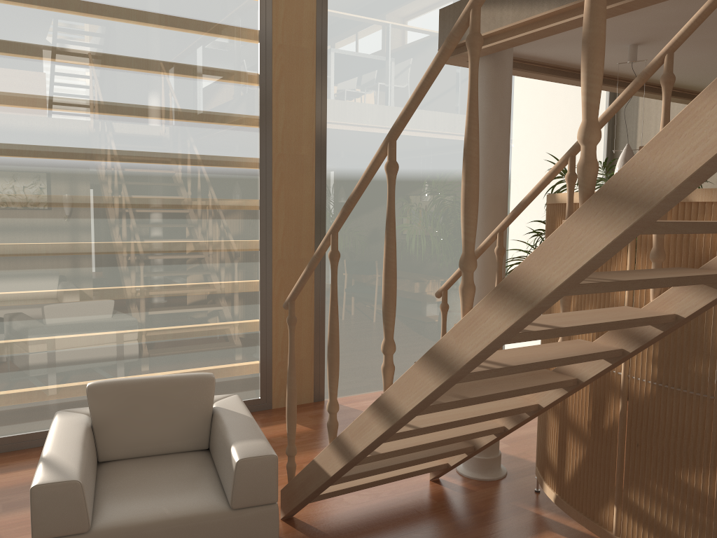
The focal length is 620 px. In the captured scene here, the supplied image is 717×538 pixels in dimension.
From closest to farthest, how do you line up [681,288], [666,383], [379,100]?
[681,288] < [666,383] < [379,100]

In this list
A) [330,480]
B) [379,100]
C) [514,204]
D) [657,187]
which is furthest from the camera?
[514,204]

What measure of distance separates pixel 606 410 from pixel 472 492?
1.03 m

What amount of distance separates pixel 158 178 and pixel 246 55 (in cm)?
110

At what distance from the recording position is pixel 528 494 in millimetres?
3422

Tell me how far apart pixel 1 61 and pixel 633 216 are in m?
3.79

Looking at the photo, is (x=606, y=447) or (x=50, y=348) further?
(x=50, y=348)

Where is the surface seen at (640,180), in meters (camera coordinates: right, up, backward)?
(0.60, 0.19, -1.33)

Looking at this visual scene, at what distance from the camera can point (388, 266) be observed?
7.25 feet

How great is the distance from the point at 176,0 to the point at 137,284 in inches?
76.4

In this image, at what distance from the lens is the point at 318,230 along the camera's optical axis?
4902 millimetres

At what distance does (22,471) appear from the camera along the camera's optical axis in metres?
3.63

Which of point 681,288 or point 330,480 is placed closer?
point 681,288

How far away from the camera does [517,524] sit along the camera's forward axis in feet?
10.1

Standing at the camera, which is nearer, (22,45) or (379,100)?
(22,45)

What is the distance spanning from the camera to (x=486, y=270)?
139 inches

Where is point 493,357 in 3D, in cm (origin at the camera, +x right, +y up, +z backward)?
(49, -32, -227)

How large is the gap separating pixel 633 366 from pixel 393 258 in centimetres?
119

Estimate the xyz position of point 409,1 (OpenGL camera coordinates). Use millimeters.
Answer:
(422, 2223, -5167)

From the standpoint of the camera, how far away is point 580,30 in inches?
125

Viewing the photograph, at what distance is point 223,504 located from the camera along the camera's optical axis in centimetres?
245

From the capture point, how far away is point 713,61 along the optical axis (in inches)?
150

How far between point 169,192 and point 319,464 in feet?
7.84
